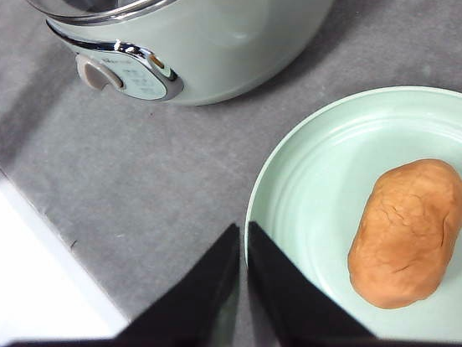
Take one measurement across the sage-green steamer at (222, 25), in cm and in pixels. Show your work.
True size ≈ 20.6 cm
Endpoints: (48, 25), (320, 25)
Apparent size = 320 - 48 = 272 px
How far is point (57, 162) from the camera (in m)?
0.400
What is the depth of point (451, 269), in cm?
23.6
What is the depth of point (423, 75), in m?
0.288
